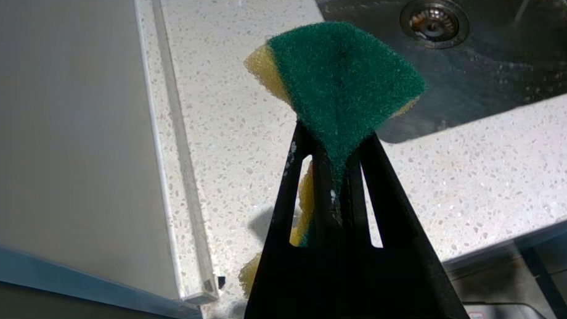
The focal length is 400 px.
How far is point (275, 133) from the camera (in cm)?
34.1
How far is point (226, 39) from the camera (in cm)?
39.3
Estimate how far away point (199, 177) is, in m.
0.33
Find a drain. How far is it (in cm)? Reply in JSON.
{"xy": [434, 23], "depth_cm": 68.8}
